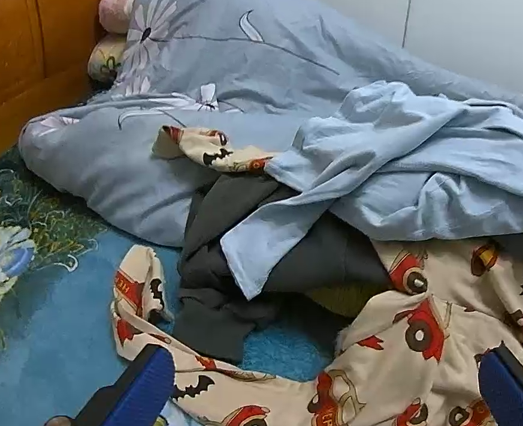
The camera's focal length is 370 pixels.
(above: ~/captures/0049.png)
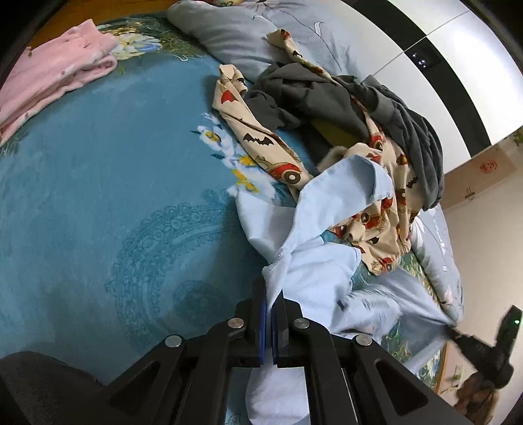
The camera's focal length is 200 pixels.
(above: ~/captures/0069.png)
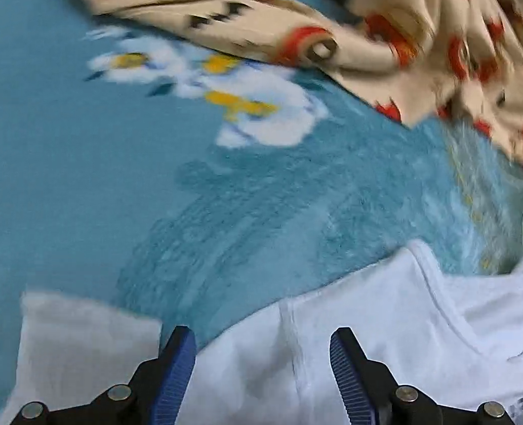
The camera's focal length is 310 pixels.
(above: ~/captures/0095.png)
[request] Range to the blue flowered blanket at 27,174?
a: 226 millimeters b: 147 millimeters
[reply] b
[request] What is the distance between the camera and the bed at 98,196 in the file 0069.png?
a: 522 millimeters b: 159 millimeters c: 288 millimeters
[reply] b
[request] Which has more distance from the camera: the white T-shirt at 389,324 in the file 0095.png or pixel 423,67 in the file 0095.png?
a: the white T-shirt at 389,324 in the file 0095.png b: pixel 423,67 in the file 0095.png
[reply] b
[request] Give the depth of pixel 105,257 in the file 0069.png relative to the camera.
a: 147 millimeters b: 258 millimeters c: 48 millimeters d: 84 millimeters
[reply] a
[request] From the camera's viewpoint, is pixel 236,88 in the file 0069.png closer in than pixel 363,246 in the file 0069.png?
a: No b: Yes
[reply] b
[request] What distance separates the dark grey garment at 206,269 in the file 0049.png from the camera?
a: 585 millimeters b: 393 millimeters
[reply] b
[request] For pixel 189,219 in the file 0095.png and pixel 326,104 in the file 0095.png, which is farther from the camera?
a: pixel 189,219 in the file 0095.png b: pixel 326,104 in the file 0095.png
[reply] b
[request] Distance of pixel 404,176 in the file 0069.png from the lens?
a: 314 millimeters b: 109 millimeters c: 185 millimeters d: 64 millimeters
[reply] a
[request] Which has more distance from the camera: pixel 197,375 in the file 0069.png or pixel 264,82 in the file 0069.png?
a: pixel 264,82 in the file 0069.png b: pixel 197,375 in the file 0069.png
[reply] a
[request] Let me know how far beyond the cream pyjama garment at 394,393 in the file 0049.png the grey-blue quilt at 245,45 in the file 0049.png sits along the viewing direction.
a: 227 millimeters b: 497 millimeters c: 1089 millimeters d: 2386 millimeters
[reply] b
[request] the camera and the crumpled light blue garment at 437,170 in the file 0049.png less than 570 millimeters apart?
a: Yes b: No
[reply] a
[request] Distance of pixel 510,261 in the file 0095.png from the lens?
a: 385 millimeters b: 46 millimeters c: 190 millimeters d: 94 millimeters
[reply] c
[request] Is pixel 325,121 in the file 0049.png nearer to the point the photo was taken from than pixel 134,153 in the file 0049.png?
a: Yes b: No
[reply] a
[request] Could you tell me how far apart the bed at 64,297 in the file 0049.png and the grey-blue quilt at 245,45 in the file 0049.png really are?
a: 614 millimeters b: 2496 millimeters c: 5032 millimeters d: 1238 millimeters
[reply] a
